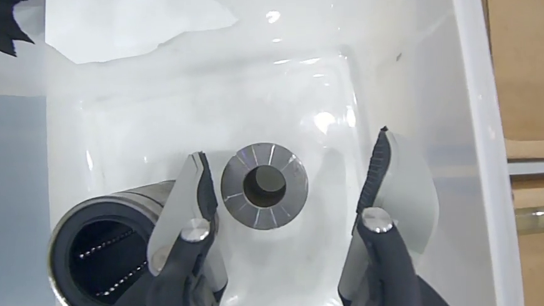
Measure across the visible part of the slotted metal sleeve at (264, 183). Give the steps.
Physical size ≈ 3.8 cm
Endpoints: (264, 143), (264, 229)
Size in pixels = 229 − 143 = 86 px
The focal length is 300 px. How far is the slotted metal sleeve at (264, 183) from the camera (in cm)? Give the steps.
Depth = focal length × physical size / size in pixels = 300 × 3.8 / 86 = 13.3 cm
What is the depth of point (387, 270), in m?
0.075
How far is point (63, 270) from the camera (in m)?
0.114
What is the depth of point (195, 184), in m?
0.106
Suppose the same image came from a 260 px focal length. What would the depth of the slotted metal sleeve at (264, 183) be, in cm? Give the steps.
Depth = focal length × physical size / size in pixels = 260 × 3.8 / 86 = 11.5 cm
